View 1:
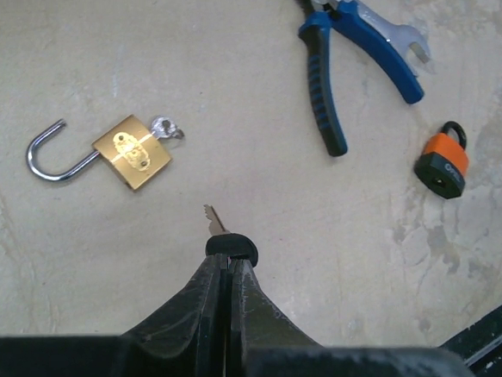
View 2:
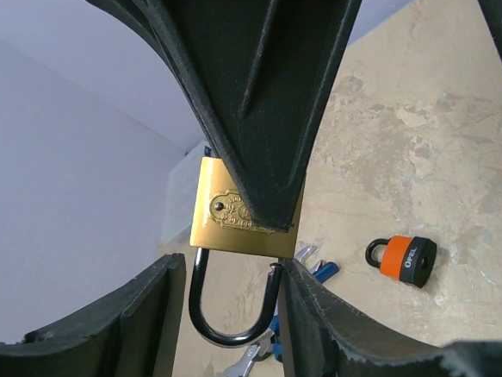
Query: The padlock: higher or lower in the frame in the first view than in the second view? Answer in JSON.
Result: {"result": "higher"}
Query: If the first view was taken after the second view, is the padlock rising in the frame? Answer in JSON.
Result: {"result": "yes"}
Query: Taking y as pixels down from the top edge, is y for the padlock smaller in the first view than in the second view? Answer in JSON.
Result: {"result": "yes"}
